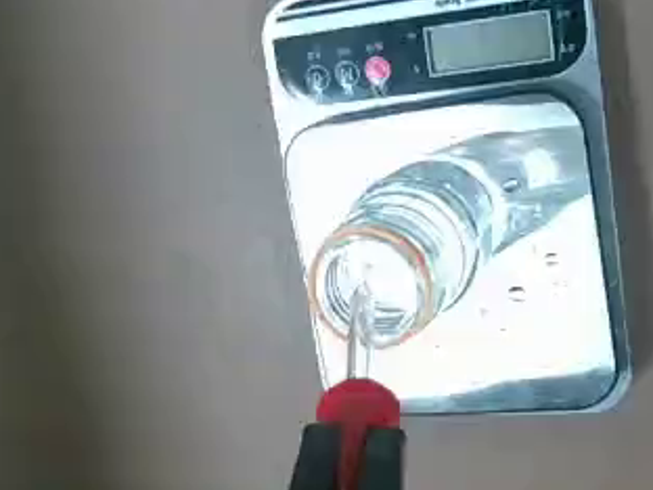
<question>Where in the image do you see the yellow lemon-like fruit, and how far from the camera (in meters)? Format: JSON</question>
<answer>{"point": null, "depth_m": null}</answer>
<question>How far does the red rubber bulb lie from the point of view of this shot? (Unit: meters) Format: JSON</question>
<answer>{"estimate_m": 0.164}</answer>
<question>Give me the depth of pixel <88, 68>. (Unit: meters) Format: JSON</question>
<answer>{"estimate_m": 0.431}</answer>
